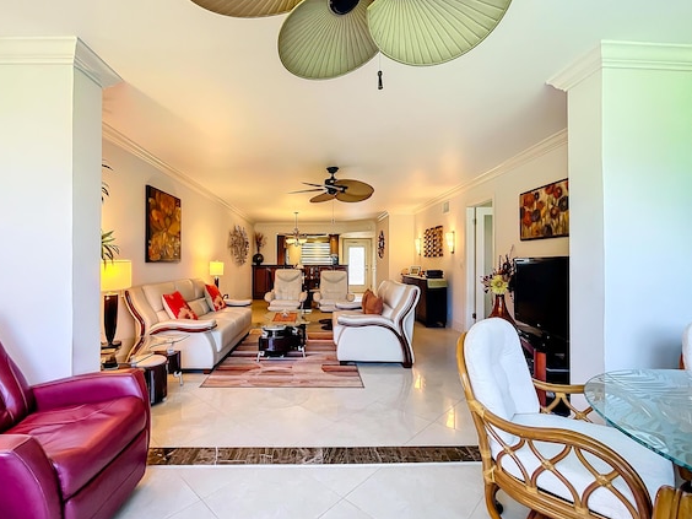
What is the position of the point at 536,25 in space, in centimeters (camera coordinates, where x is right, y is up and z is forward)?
(100, 124, 183)

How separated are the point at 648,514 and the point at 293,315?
13.7 feet

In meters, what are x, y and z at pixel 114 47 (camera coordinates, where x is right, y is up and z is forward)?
(-1.36, 1.25, 1.99)

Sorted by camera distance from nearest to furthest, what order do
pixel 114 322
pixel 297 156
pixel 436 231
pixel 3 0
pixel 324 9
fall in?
pixel 324 9
pixel 3 0
pixel 114 322
pixel 297 156
pixel 436 231

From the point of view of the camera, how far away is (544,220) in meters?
3.70

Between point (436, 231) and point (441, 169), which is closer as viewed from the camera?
point (441, 169)

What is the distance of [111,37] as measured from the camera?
190 cm

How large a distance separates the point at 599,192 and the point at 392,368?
267cm

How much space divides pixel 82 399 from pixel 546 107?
3727mm

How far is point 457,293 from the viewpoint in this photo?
6.12 metres

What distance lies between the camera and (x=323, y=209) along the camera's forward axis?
28.1ft

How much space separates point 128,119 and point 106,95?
1.55 ft

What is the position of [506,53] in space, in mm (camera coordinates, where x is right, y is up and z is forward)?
(953, 1232, 2074)

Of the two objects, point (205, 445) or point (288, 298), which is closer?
point (205, 445)

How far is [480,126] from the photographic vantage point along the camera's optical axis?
3.21 metres

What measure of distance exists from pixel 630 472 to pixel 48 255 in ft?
9.34

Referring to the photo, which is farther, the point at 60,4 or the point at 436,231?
the point at 436,231

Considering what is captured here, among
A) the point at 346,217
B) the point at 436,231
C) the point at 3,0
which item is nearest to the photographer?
the point at 3,0

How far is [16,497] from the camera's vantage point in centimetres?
112

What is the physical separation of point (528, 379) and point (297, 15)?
5.82 ft

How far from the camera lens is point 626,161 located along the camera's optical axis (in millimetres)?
2093

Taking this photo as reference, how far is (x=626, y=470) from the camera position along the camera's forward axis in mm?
1055

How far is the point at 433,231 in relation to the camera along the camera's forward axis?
7084mm
